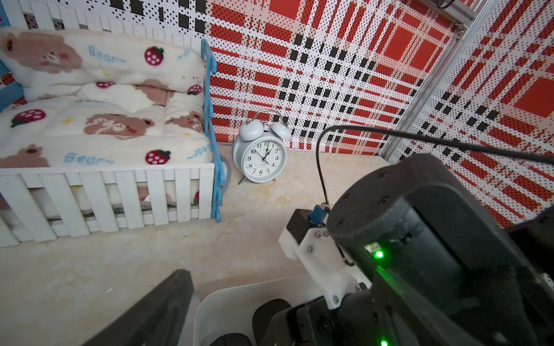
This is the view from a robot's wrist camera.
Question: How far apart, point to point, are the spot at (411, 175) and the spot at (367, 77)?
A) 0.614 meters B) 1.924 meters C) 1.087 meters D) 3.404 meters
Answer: A

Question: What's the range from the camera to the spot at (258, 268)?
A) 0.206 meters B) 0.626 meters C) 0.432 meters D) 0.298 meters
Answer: D

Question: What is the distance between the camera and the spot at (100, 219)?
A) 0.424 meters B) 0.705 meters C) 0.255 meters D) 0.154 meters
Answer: C

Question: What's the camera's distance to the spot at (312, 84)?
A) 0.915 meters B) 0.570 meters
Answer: B

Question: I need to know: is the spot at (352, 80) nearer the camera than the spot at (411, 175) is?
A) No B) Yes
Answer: A

